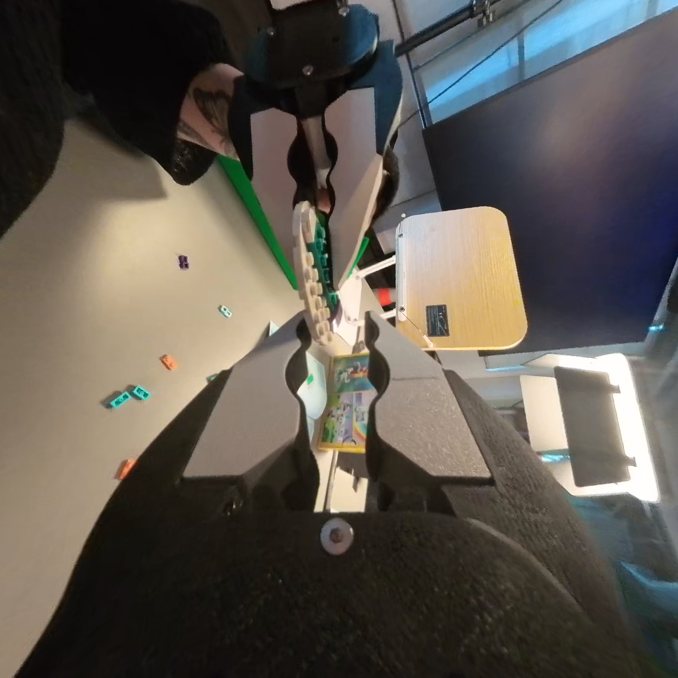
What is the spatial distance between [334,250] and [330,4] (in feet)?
0.483

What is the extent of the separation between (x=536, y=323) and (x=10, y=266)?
7.571 ft

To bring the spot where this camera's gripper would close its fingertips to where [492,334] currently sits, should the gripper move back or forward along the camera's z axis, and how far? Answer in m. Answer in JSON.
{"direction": "forward", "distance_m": 0.378}

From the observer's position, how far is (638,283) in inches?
60.23

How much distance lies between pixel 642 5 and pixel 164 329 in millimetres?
3212

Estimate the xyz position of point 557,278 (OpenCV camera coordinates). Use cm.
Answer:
(124.1, -34.2, 161.4)

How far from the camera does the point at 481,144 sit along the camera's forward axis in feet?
3.912

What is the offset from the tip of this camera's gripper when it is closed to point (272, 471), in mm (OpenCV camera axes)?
(-16, 45, -85)

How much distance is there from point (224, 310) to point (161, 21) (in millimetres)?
276

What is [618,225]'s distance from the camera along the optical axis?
4.373 feet

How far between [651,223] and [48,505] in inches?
81.91

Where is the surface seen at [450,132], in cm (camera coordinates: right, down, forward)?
(46.2, -85.7, 118.3)

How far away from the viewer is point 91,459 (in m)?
0.256

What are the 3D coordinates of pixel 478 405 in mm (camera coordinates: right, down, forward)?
(40, 19, 82)

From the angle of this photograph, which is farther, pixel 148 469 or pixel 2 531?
pixel 2 531

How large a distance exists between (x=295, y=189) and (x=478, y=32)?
285.9cm

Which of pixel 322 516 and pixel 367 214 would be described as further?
pixel 367 214

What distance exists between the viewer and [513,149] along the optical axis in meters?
1.183

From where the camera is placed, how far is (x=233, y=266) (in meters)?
0.430

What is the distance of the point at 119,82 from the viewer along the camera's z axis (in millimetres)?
240

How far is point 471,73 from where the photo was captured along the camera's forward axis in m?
2.093

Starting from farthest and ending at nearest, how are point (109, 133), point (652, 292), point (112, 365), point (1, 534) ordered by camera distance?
point (652, 292) > point (109, 133) > point (112, 365) > point (1, 534)

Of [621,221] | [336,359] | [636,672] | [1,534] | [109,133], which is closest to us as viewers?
[636,672]

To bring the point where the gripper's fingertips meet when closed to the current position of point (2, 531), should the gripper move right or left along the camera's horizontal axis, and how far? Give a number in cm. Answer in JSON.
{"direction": "left", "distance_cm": 24.5}

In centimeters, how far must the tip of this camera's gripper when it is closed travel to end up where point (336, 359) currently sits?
46.9

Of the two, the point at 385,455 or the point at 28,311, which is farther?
the point at 28,311

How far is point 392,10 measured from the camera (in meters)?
1.868
